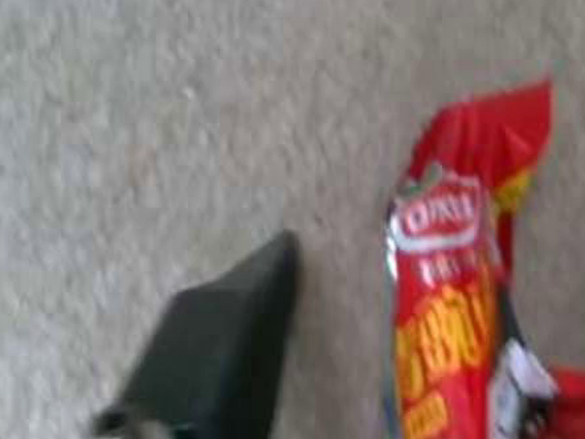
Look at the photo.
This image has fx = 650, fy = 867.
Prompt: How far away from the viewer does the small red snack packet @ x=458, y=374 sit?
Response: Its depth is about 0.098 m.

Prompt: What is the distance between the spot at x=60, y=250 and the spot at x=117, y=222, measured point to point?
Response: Roughly 0.011 m.

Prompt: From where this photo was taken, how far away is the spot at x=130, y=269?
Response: Around 0.125 m.

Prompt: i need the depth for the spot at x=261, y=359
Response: Depth: 0.097 m.

